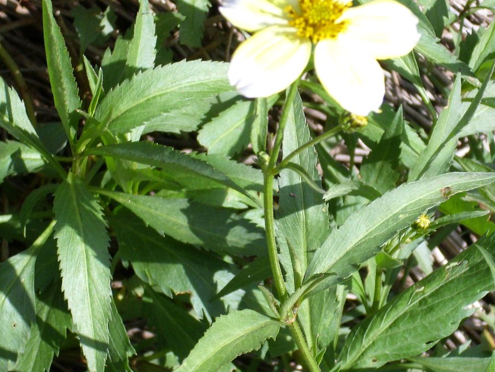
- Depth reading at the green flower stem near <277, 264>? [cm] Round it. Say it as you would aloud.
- twenty-two centimetres
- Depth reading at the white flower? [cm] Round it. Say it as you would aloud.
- twenty-one centimetres
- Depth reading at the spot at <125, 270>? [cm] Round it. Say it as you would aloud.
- thirty-five centimetres
